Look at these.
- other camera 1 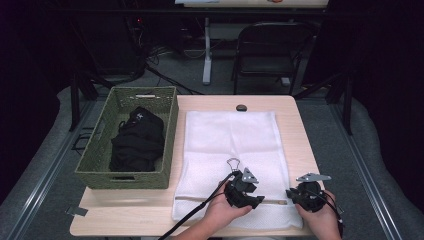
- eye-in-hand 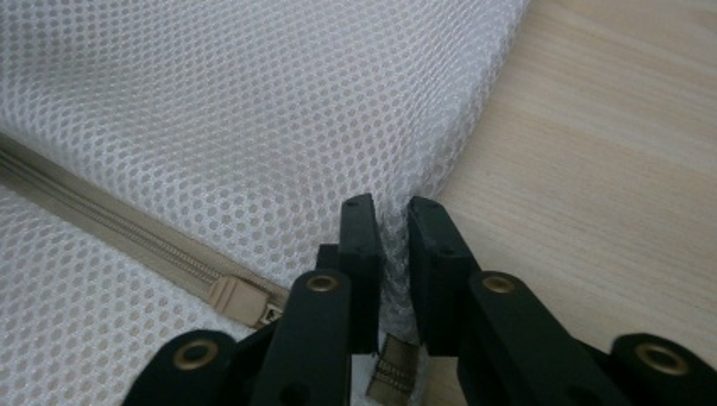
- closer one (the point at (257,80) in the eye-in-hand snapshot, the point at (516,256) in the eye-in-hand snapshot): the point at (516,256) in the eye-in-hand snapshot
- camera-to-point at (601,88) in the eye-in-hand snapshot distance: 129 millimetres
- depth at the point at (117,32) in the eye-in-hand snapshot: 145 millimetres
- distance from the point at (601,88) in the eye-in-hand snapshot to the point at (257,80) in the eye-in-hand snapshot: 123 millimetres
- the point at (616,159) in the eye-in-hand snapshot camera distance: 120 millimetres
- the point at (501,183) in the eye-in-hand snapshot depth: 120 millimetres
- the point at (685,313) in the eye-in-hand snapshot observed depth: 104 millimetres
